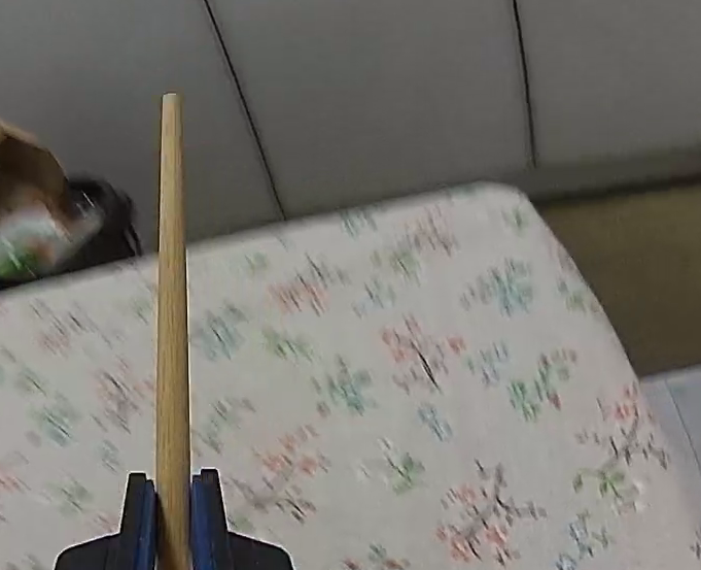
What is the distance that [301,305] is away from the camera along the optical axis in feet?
1.460

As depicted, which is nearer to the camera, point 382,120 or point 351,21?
point 351,21

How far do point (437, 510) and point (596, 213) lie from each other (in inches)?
31.30

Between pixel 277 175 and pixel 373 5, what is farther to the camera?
pixel 277 175

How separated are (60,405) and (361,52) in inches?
24.50

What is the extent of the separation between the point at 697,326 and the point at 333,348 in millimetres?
614

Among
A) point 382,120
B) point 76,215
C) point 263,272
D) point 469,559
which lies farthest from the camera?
point 382,120

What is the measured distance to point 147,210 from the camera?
0.956 meters

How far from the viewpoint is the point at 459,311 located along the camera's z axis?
0.414 m

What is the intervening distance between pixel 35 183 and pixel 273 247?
1.493 ft

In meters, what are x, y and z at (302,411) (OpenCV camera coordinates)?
(-0.028, 0.076, 0.377)

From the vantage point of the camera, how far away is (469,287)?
428 mm

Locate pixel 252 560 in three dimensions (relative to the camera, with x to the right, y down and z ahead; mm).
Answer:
(-14, 43, 92)

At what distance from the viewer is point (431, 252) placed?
0.461 metres

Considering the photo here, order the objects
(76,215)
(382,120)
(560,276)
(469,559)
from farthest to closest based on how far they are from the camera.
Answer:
1. (382,120)
2. (76,215)
3. (560,276)
4. (469,559)

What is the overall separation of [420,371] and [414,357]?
0.041 ft

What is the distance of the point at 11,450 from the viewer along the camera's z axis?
0.387 metres

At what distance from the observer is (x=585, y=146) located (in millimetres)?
937

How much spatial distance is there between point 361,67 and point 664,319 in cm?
53.0

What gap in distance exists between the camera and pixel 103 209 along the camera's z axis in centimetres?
69.1

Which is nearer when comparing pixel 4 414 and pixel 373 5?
pixel 4 414

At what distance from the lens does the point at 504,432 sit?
34.0cm

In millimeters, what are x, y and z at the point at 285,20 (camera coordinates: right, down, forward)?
(-69, -352, 794)
